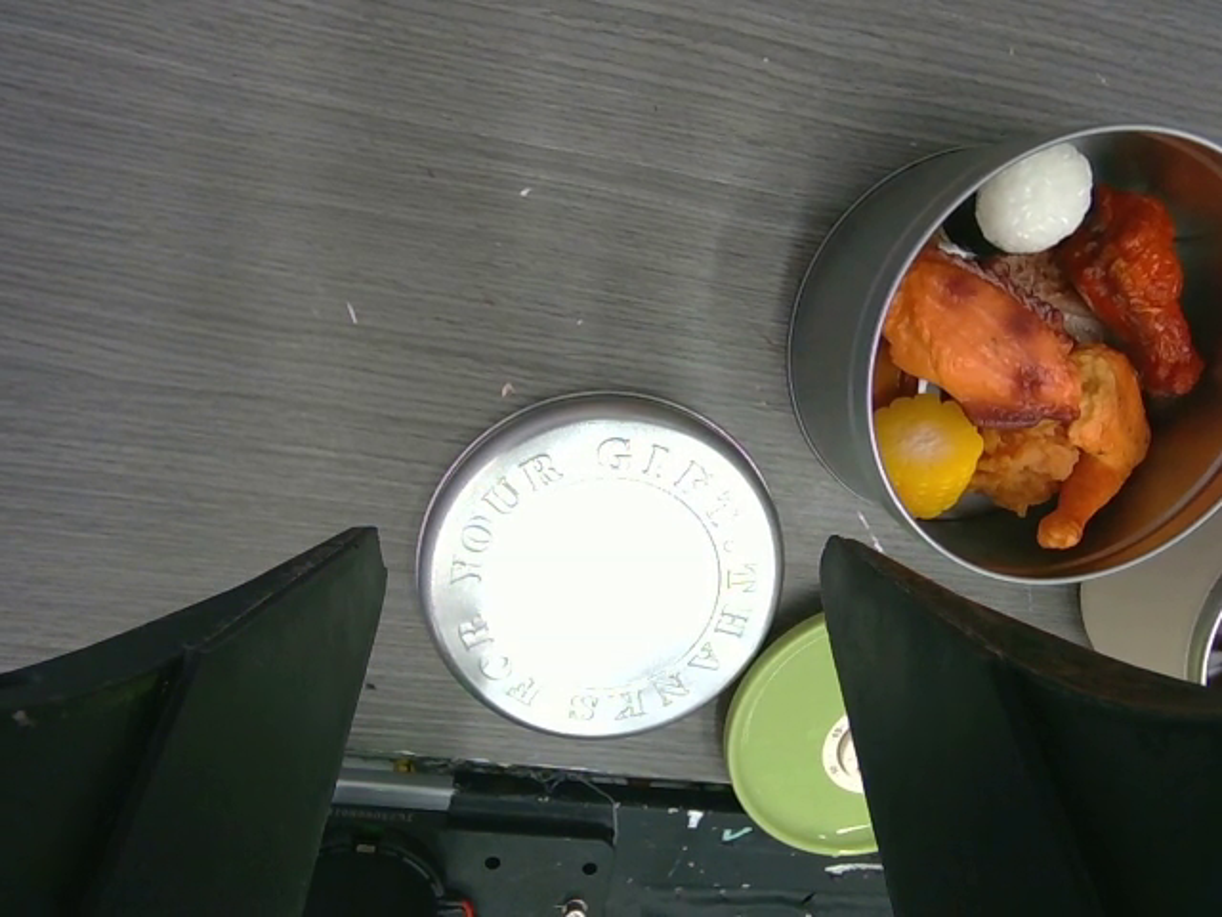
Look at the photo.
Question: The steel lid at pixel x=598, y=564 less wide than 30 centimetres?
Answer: yes

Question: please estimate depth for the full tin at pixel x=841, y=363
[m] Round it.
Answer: 0.22 metres

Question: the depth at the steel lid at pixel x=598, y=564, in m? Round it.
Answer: 0.26 metres

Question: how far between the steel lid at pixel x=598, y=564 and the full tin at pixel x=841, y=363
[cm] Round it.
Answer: 11 centimetres

